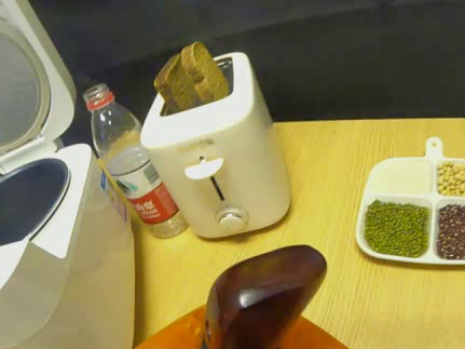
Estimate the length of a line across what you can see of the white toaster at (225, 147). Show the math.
True size ≈ 12.3 cm
Endpoints: (159, 174), (271, 129)
Size in pixels = √((271 − 159)² + (174 − 129)²) = 121 px
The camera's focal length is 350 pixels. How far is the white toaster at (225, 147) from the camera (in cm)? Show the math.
Distance from the camera = focal length × true size / size in pixels = 350 × 12.3 / 121 = 35.6 cm
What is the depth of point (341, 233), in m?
0.356
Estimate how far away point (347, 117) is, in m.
0.597
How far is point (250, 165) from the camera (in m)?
0.340
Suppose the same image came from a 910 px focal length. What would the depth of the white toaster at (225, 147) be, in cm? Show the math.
Distance from the camera = focal length × true size / size in pixels = 910 × 12.3 / 121 = 92.5 cm
